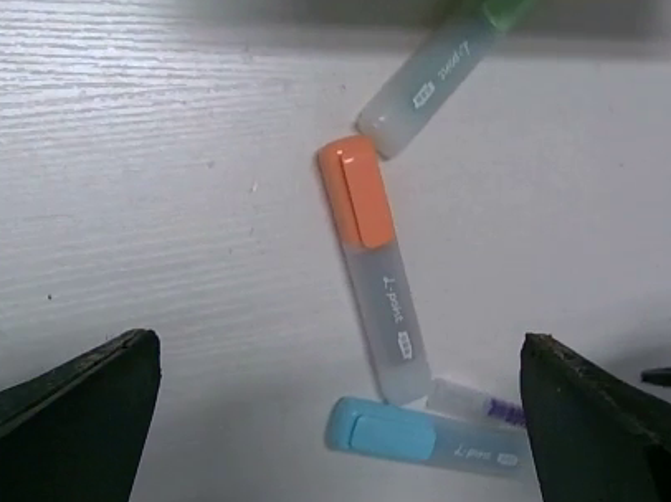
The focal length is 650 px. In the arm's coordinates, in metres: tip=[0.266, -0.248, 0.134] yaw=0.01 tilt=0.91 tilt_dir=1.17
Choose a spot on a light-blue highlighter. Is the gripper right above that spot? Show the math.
Light-blue highlighter: at (422, 435)
Going straight down, the gripper lands at: (206, 295)
Gap right in the picture ≈ 0.091 m
Gap up in the picture ≈ -0.065 m
Picture right, in the arm's axes = (cos(yaw), sin(yaw)) = (cos(0.01), sin(0.01)) = (1.000, 0.010)
Picture up, in the arm's axes = (-sin(yaw), cos(yaw)) = (-0.010, 1.000)
Move = gap right * picture right + gap up * picture up = 0.091 * (1.000, 0.010) + (-0.065) * (-0.010, 1.000) = (0.092, -0.064) m
Goal = tip + move = (0.266, -0.248) + (0.092, -0.064) = (0.358, -0.312) m
Distance to move = sqrt(0.092^2 + (-0.064)^2) = 0.112 m
Lined up (within 0.02 m)? 0.112 >= 0.02, so no
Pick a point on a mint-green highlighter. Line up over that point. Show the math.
Mint-green highlighter: at (456, 48)
Going straight down, the gripper lands at: (206, 295)
Gap right in the picture ≈ 0.104 m
Gap up in the picture ≈ 0.104 m
Picture right, in the arm's axes = (cos(yaw), sin(yaw)) = (cos(0.01), sin(0.01)) = (1.000, 0.010)
Picture up, in the arm's axes = (-sin(yaw), cos(yaw)) = (-0.010, 1.000)
Move = gap right * picture right + gap up * picture up = 0.104 * (1.000, 0.010) + 0.104 * (-0.010, 1.000) = (0.103, 0.105) m
Goal = tip + move = (0.266, -0.248) + (0.103, 0.105) = (0.369, -0.143) m
Distance to move = sqrt(0.103^2 + 0.105^2) = 0.147 m
Lined up before moving (within 0.02 m)? 0.147 >= 0.02, so no
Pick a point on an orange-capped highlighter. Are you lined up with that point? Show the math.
Orange-capped highlighter: at (374, 268)
Going straight down, the gripper lands at: (206, 295)
Gap right in the picture ≈ 0.068 m
Gap up in the picture ≈ 0.010 m
Picture right, in the arm's axes = (cos(yaw), sin(yaw)) = (cos(0.01), sin(0.01)) = (1.000, 0.010)
Picture up, in the arm's axes = (-sin(yaw), cos(yaw)) = (-0.010, 1.000)
Move = gap right * picture right + gap up * picture up = 0.068 * (1.000, 0.010) + 0.010 * (-0.010, 1.000) = (0.068, 0.011) m
Goal = tip + move = (0.266, -0.248) + (0.068, 0.011) = (0.334, -0.237) m
Distance to move = sqrt(0.068^2 + 0.011^2) = 0.069 m
Lined up (within 0.02 m)? 0.069 >= 0.02, so no
